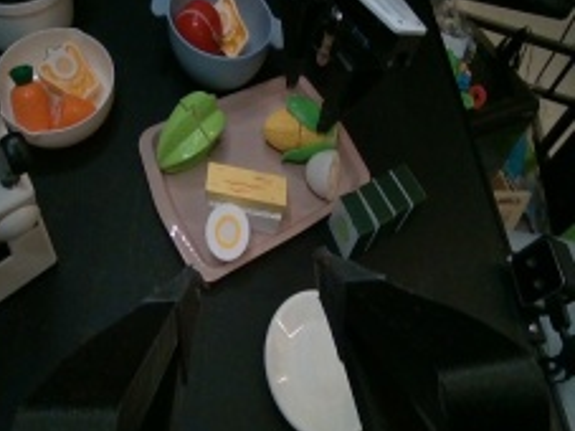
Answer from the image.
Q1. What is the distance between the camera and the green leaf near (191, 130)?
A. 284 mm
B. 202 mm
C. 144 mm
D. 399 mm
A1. D

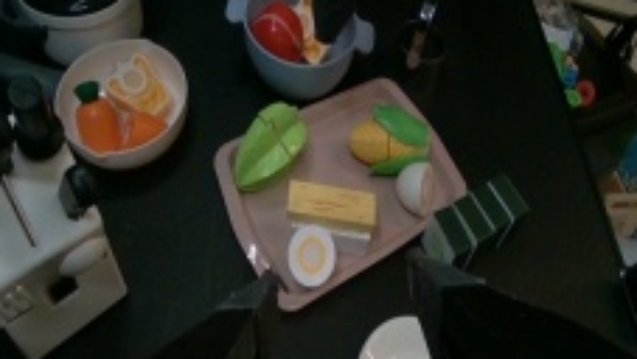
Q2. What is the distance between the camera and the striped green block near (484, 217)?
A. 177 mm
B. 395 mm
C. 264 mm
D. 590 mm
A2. B

